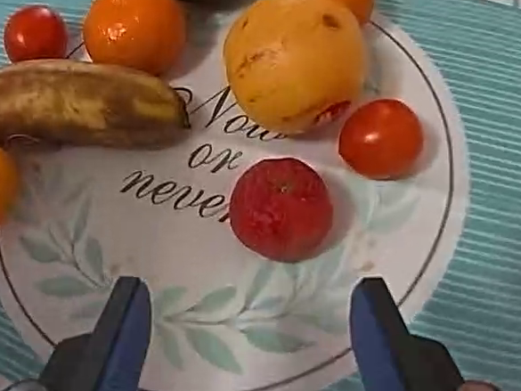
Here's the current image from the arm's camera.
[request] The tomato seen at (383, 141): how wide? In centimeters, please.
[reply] about 3.0 centimeters
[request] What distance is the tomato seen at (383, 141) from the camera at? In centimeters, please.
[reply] about 18.4 centimeters
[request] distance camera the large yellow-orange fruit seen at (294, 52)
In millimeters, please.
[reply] about 177 millimeters
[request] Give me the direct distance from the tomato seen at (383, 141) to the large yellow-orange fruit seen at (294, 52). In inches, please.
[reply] about 1.7 inches
